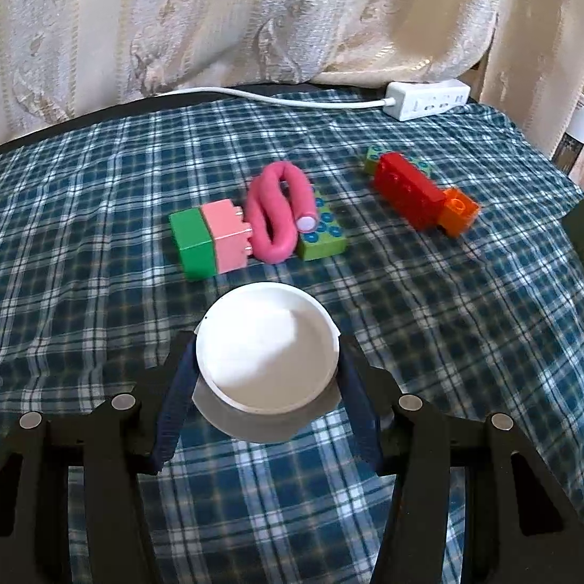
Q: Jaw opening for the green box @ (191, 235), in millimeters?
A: 19 millimeters
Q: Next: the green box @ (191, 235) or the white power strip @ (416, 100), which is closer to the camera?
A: The green box
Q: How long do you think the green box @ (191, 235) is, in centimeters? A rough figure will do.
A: 4 centimeters
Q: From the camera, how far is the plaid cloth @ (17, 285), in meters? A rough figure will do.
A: 0.19 meters
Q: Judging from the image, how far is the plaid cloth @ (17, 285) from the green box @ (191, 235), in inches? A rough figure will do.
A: 6 inches
